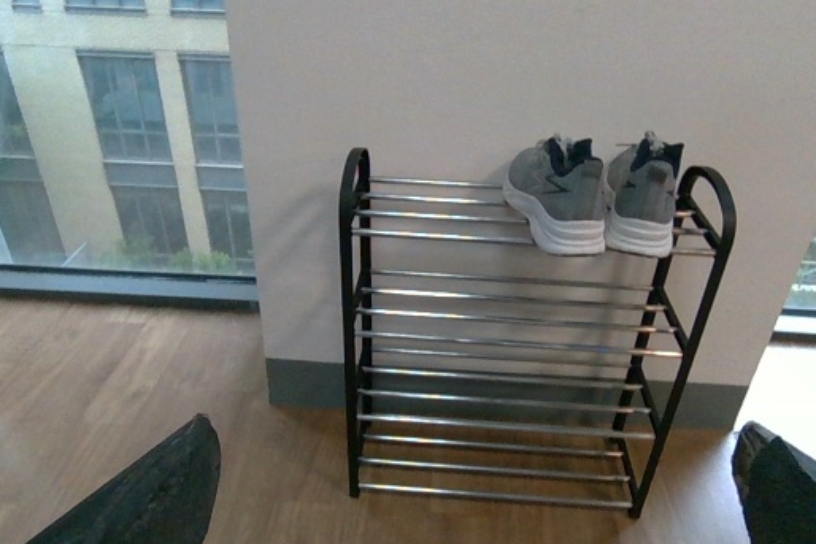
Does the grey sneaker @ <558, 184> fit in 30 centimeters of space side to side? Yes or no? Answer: Yes
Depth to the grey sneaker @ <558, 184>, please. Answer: I'd estimate 73.5 centimeters.
